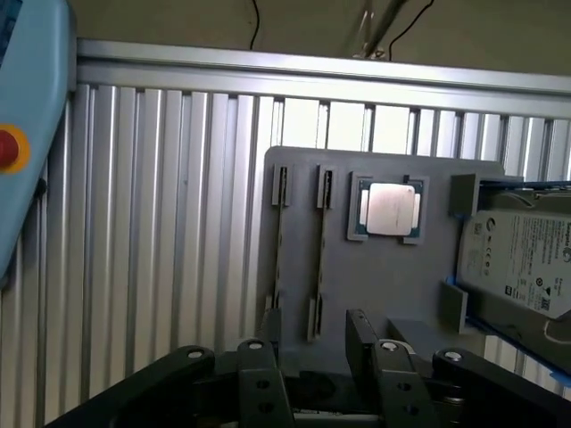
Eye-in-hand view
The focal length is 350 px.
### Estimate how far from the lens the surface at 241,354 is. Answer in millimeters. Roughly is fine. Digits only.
100

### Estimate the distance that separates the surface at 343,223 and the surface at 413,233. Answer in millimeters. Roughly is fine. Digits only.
59

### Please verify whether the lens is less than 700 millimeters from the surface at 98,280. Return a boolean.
true

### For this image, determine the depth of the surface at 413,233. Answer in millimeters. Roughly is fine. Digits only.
293

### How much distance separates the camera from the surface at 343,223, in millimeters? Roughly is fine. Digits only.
303

